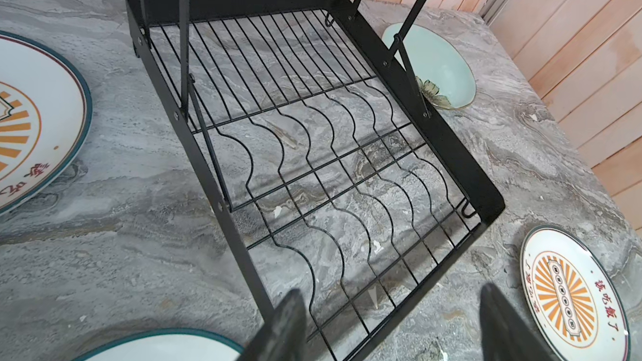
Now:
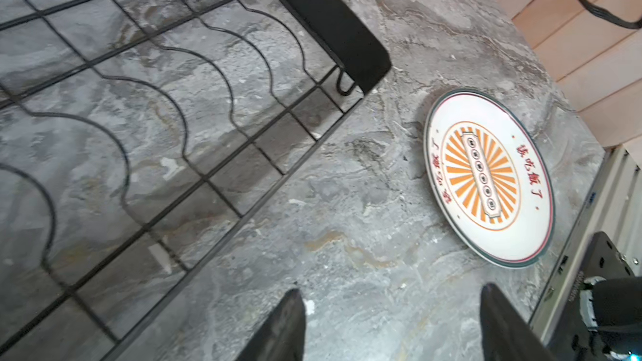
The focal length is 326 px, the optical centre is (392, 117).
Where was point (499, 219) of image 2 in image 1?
[578, 338]
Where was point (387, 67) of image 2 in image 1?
[501, 201]
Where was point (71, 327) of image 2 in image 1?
[339, 322]
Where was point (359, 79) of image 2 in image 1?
[478, 208]
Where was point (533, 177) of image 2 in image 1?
[609, 311]
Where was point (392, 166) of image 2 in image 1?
[496, 274]
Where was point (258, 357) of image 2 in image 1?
on the gripper
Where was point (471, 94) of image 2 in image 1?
[556, 230]
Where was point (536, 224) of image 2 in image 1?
[611, 352]
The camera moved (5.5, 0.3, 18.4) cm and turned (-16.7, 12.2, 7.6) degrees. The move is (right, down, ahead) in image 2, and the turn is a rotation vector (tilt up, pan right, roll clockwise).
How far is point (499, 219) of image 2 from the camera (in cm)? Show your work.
Match in image 1: (578, 338)
Lens distortion: small, but non-square pixels can throw off triangulation
Depth ~ 33.3 cm
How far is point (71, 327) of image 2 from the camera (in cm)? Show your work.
Match in image 1: (339, 322)
Lens distortion: small, but non-square pixels can throw off triangulation
Depth ~ 15.9 cm
